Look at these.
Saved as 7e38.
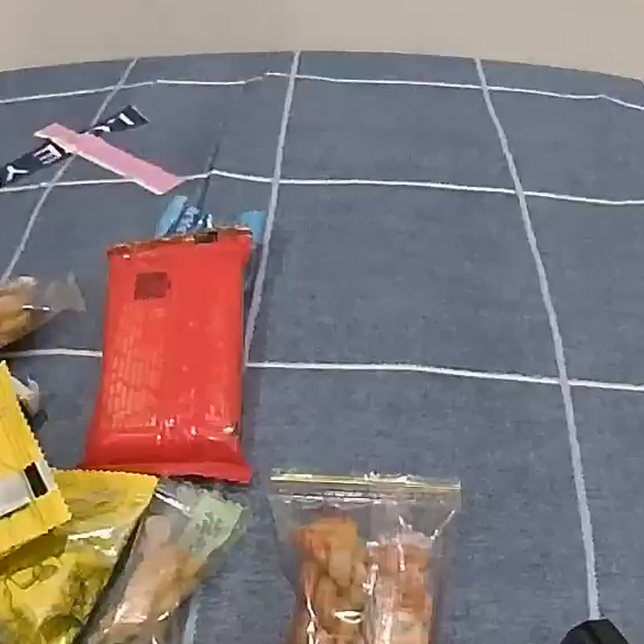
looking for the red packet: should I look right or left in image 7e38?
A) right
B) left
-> B) left
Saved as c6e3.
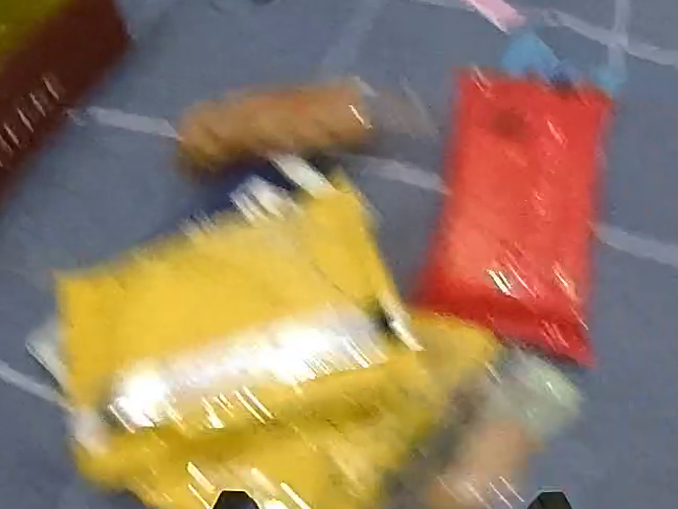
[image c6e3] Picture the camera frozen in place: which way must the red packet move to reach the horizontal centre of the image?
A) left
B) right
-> A) left
